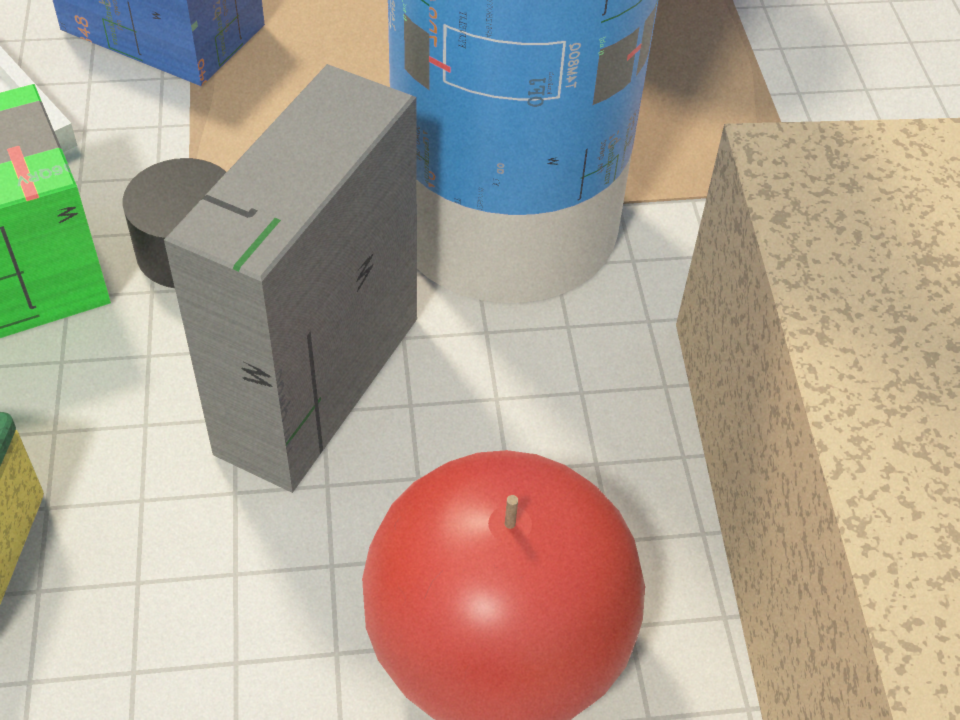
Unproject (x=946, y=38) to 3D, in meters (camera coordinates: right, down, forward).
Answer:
(0.182, -0.126, 0.508)

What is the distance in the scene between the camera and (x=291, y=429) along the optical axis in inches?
13.75

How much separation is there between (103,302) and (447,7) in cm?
15.1

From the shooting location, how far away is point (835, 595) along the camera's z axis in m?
0.274

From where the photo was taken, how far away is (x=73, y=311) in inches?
15.94

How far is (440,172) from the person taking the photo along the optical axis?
0.380m

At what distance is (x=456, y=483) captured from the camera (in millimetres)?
303

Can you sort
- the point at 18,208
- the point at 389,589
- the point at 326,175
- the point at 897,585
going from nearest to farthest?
the point at 897,585
the point at 389,589
the point at 326,175
the point at 18,208

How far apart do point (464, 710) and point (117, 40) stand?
299 millimetres

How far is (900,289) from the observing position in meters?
0.311

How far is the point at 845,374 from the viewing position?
0.965 ft

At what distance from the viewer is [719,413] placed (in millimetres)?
363

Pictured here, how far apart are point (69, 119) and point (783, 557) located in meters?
0.298

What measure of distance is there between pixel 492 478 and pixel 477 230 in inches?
4.37

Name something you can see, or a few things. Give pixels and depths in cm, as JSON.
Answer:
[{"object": "box", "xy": [301, 273], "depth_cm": 31.6}]

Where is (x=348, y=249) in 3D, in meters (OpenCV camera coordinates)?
(-0.034, -0.029, 0.337)

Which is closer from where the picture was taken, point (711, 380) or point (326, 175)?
point (326, 175)

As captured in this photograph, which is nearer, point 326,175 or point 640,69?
point 326,175
